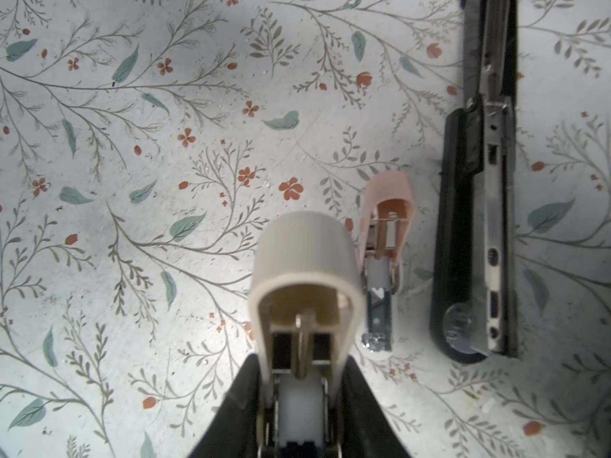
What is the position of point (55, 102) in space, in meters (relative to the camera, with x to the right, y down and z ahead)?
(-0.216, -0.103, 0.216)

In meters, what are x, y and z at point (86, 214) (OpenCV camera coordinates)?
(-0.176, -0.011, 0.203)

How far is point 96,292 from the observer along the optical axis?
0.643 ft

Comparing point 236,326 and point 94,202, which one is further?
point 94,202

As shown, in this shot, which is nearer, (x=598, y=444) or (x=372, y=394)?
(x=372, y=394)

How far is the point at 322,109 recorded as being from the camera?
191 mm

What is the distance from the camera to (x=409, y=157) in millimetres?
181

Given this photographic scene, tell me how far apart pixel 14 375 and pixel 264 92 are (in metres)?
0.281

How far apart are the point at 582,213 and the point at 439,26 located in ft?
0.503

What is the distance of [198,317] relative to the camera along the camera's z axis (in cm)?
18.6

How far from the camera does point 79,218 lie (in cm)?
20.3

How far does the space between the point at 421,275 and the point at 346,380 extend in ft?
0.388

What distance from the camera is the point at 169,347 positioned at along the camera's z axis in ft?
0.611

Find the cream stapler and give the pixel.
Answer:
(304, 253)

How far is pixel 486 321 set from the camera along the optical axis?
0.138m

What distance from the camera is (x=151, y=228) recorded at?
0.644 feet

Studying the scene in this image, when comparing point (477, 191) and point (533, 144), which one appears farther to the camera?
point (533, 144)

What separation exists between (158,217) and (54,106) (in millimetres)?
139
